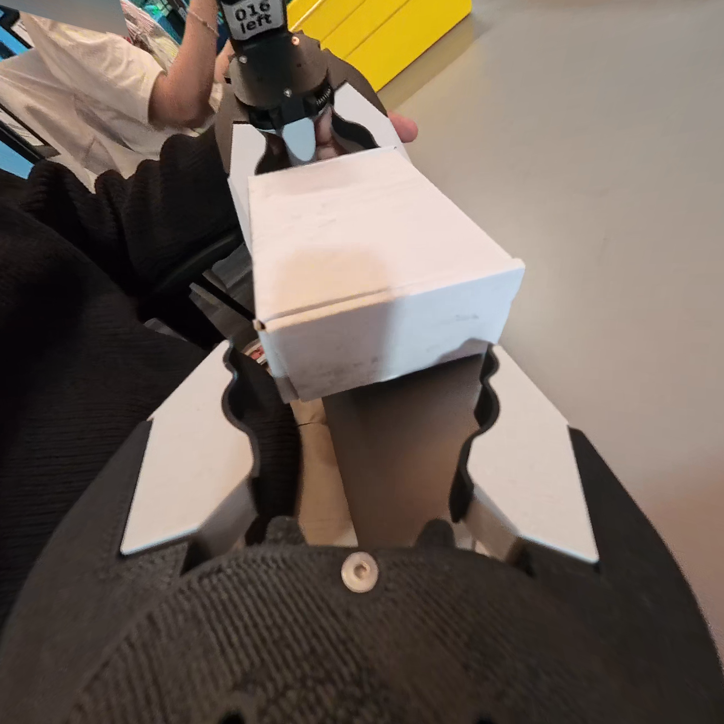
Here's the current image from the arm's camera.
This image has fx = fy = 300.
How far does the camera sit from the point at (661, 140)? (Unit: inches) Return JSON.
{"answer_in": 6.7}
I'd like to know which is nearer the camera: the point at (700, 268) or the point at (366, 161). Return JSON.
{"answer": "point at (700, 268)"}
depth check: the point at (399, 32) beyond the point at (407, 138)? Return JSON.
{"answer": true}
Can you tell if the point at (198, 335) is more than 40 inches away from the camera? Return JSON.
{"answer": false}
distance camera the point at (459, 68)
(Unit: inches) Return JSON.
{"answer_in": 12.7}
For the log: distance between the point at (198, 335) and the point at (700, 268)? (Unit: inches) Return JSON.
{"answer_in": 20.6}
